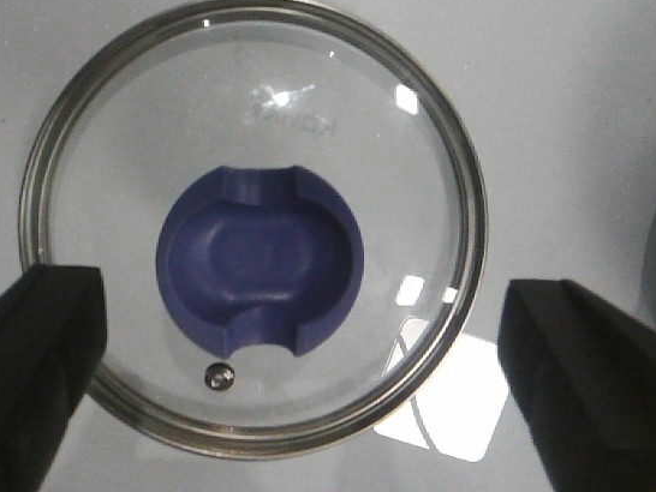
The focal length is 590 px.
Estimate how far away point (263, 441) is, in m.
0.226
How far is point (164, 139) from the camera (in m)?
0.226
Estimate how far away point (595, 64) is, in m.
0.237
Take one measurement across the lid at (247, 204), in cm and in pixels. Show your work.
True size ≈ 17.6 cm
Edge pixels: (150, 19), (364, 427)
Size in pixels = √((364 - 150)² + (427 - 19)²) = 461 px
